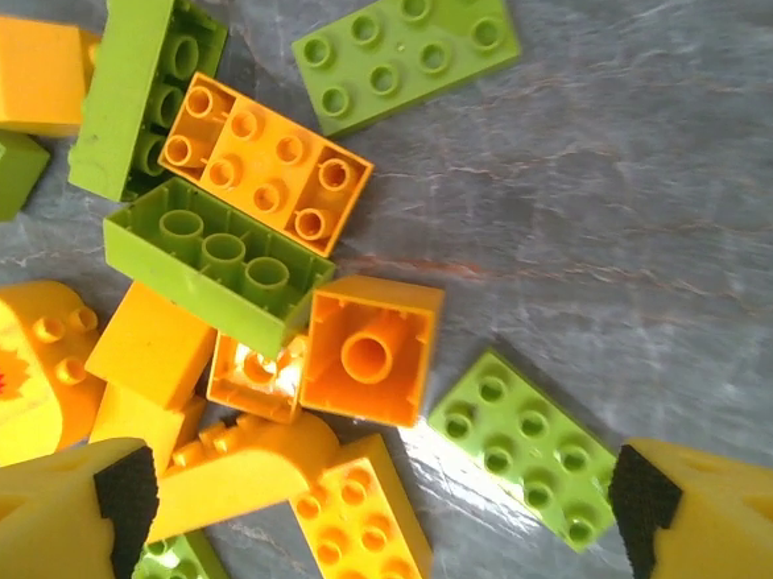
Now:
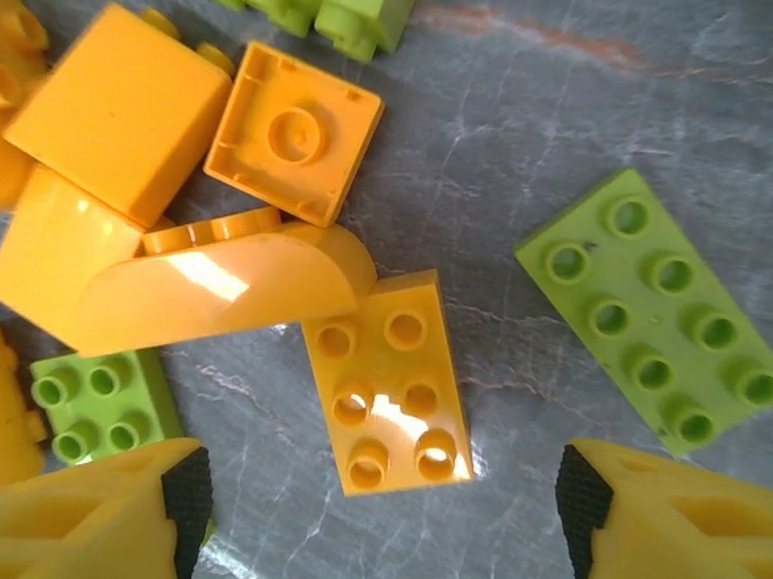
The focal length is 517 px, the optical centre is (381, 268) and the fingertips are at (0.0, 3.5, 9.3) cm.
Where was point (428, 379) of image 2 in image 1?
[376, 525]
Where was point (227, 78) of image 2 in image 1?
[214, 327]
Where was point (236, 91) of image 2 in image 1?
[218, 342]
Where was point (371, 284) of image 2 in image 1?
[330, 458]
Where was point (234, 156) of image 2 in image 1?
[225, 380]
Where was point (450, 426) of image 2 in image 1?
[399, 555]
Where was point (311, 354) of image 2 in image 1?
[297, 516]
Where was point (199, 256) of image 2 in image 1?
[209, 468]
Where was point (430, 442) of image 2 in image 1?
[387, 568]
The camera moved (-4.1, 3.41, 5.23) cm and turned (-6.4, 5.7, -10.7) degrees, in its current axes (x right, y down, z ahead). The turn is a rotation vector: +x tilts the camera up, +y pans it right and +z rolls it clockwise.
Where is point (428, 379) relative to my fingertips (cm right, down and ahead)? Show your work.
Same point in image 1: (376, 525)
Lens distortion: small
With the camera's turn undone = (376, 525) rotated by (6.4, -5.7, 10.7) degrees = (285, 449)
Parallax in x = 285 − 428 = -143 px
Pixels from centre = 285 − 381 = -96 px
Depth = (focal length × move right − pixels from centre × move ahead) / parallax = (517 × (-4.1) − (-96) × 5.23) / (-143) = (-2119.7 − (-502.08)) / (-143) = -1617.62 / (-143) = 11.3 cm
Right of the camera = (x − centre x) × depth / focal length = (428 − 381) × 11.3 / 517 = 1.0 cm
Down from the camera = (y − centre y) × depth / focal length = (379 − 268) × 11.3 / 517 = 2.4 cm
Offset = (right, down, depth) − fingertips = (1.0, 2.4, 11.3) − (0.0, 3.5, 9.3) = (1.0, -1.1, 2.0) cm
Between the fingers? no
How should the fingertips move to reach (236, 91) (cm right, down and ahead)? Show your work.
Same point in image 1: (218, 342)
Lens distortion: small
With the camera's turn undone = (218, 342) rotated by (6.4, -5.7, 10.7) degrees = (155, 248)
Parallax in y = 248 − 91 = 157 px
Pixels from centre = 248 − 268 = -20 px
Depth = (focal length × move down − pixels from centre × move ahead) / parallax = (517 × 3.41 − (-20) × 5.23) / 157 = (1762.97 − (-104.6)) / 157 = 1867.57 / 157 = 11.9 cm
Right of the camera = (x − centre x) × depth / focal length = (236 − 381) × 11.9 / 517 = -3.3 cm
Down from the camera = (y − centre y) × depth / focal length = (91 − 268) × 11.9 / 517 = -4.1 cm
Offset = (right, down, depth) − fingertips = (-3.3, -4.1, 11.9) − (0.0, 3.5, 9.3) = (-3.3, -7.6, 2.6) cm
Between the fingers? no
